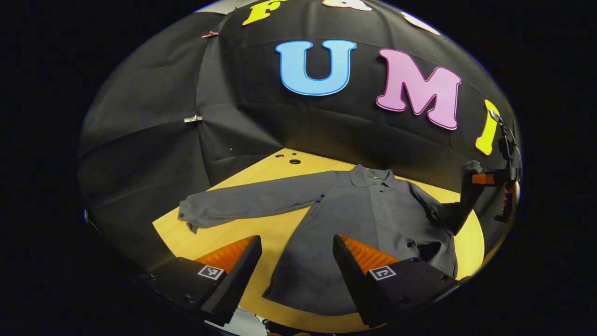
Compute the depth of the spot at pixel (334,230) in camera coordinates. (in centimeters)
31.4 cm
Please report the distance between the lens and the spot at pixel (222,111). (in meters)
0.684 m
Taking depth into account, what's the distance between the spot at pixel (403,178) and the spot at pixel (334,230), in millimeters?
512 mm
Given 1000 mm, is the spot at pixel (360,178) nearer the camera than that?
yes
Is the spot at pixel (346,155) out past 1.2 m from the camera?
no
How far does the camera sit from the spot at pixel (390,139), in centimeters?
50.8 cm
